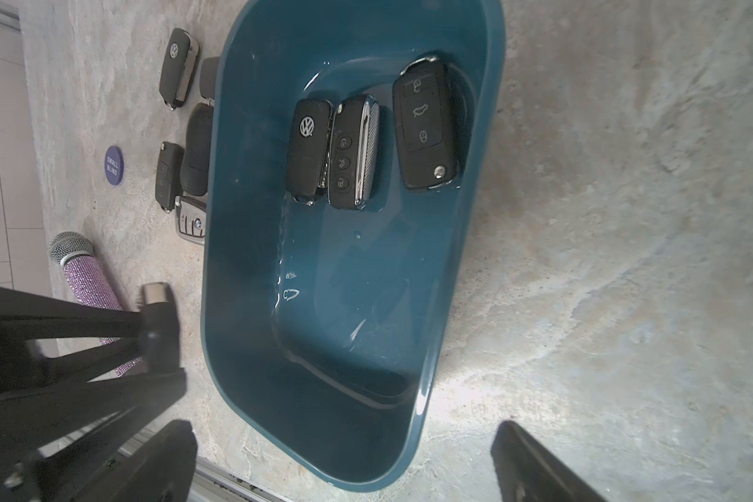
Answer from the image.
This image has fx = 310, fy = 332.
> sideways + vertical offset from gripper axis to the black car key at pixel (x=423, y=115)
Right by 45 mm and up by 76 mm
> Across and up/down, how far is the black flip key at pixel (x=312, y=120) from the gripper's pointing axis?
Left by 22 mm and up by 69 mm
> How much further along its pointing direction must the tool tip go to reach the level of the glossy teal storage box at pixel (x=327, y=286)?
About 144 mm
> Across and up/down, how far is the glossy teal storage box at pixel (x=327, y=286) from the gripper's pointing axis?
Left by 12 mm and down by 41 mm
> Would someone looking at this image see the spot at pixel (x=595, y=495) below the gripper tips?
Yes
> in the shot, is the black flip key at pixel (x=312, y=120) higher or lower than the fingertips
Higher
